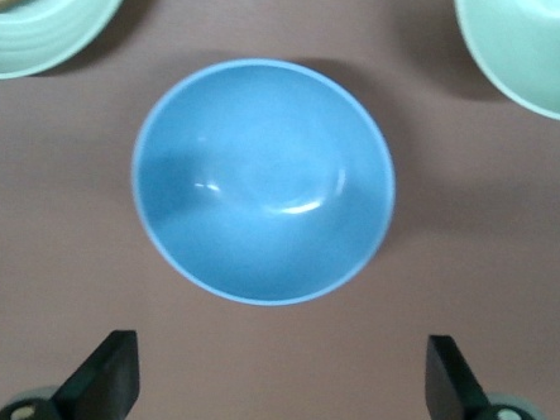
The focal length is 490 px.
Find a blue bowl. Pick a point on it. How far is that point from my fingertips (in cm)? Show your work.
Where the fingertips would meet: pixel (282, 360), depth ~ 16.4 cm
Blue bowl: pixel (263, 172), depth ~ 30.4 cm
Forward = object depth - fingertip depth = 30.4 - 16.4 = 14.0 cm
Right of the fingertips ~ -2.1 cm
Down from the fingertips ~ -6.4 cm
Total distance = sqrt(forward**2 + right**2 + down**2) = sqrt(14.0**2 + (-2.1)**2 + (-6.4)**2) = 15.5 cm
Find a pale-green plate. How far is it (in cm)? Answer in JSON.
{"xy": [24, 39], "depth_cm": 28.3}
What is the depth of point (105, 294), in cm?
34.8
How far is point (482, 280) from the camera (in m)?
0.320
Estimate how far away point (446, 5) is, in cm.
26.8
